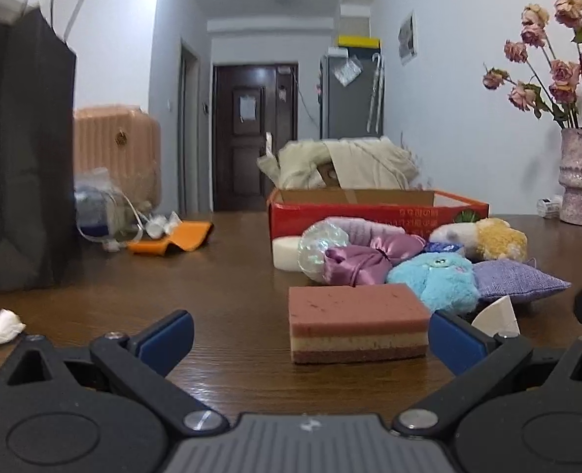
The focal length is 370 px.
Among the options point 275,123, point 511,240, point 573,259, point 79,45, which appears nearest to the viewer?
point 511,240

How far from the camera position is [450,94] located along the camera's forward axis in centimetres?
166.9

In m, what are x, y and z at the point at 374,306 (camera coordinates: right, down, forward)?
(0.060, 0.051, 0.258)

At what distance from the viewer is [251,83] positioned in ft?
15.548

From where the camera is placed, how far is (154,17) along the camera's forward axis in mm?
2521

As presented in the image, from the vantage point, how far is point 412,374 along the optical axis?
0.728ft

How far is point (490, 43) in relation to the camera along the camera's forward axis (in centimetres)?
120.0

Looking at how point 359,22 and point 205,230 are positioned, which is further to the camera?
point 359,22

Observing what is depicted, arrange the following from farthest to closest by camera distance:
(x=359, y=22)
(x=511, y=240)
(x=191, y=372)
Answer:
(x=359, y=22), (x=511, y=240), (x=191, y=372)

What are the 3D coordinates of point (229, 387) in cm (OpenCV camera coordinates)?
(-3.9, 9.5, 21.6)

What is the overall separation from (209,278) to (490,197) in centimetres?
133.1

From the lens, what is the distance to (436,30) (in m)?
1.745

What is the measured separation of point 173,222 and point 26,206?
30.4cm

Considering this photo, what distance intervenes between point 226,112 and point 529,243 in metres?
4.799

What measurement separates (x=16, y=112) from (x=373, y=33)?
3759 millimetres

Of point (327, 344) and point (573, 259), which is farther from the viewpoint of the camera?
point (573, 259)

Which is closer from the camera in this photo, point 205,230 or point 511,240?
point 511,240

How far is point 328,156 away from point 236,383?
1.224m

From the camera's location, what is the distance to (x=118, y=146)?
65.3 cm

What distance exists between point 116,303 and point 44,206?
0.479 feet

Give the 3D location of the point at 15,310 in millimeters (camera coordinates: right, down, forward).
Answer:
(-282, 77, 292)

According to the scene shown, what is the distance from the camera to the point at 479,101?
138.1 centimetres

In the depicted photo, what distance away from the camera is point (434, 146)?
77.21 inches
